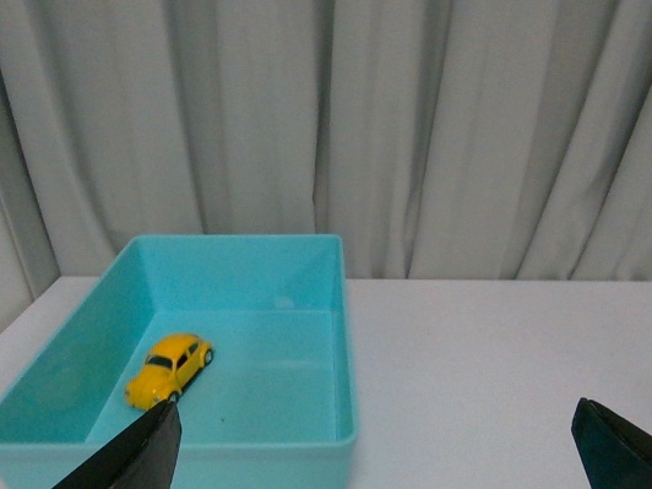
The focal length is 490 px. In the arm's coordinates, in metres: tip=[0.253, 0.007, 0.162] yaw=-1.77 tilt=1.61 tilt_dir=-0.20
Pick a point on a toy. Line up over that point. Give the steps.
Toy: at (169, 369)
Spot straight below the gripper: below the picture
Gap right in the picture ≈ -0.144 m
Gap up in the picture ≈ 0.285 m
Picture right, in the arm's axes = (cos(yaw), sin(yaw)) = (cos(-1.77), sin(-1.77)) = (-0.198, -0.980)
Picture up, in the arm's axes = (-sin(yaw), cos(yaw)) = (0.980, -0.198)
Move = gap right · picture right + gap up · picture up = -0.144 · (-0.198, -0.980) + 0.285 · (0.980, -0.198) = (0.308, 0.085) m
Target = tip + move = (0.253, 0.007) + (0.308, 0.085) = (0.561, 0.092) m
Length of the move = √(0.308² + 0.085²) = 0.320 m
Lined up before the move (within 0.02 m)? 0.320 ≥ 0.02, so no
